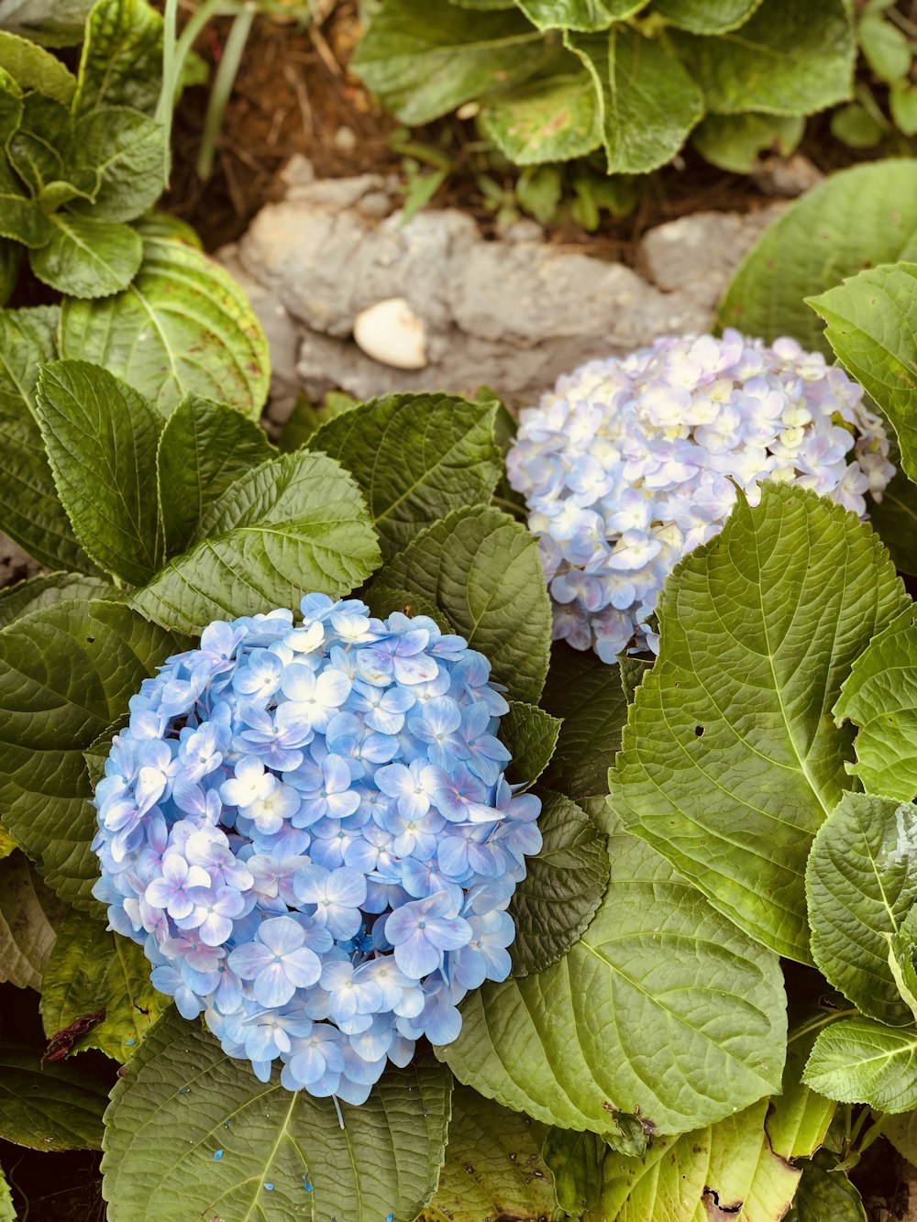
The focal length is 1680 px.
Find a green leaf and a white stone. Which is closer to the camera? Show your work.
Green leaf: at (752, 705), depth ≈ 59.1 cm
White stone: at (392, 334), depth ≈ 82.7 cm
Compare the depths: 59.1 < 82.7
Closer: green leaf
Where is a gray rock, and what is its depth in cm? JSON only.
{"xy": [461, 290], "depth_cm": 83.9}
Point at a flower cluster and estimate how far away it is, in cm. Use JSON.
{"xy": [317, 836], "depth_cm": 55.5}
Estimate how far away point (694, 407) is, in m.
0.65
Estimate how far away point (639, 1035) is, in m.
0.58
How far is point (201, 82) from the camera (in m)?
0.85
